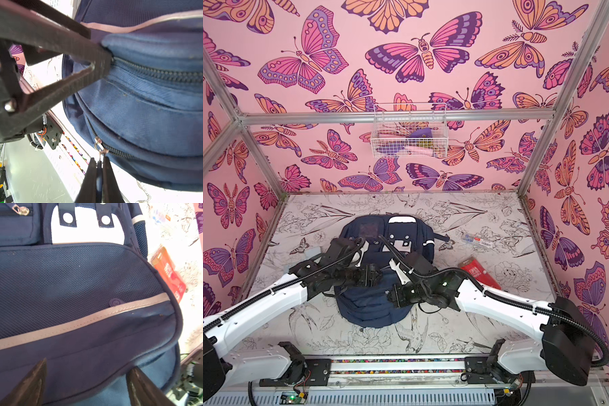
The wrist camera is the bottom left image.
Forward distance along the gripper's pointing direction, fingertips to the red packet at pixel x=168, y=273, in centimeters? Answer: around 28.5 cm
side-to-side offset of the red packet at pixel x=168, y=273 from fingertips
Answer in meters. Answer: 0.260 m to the right
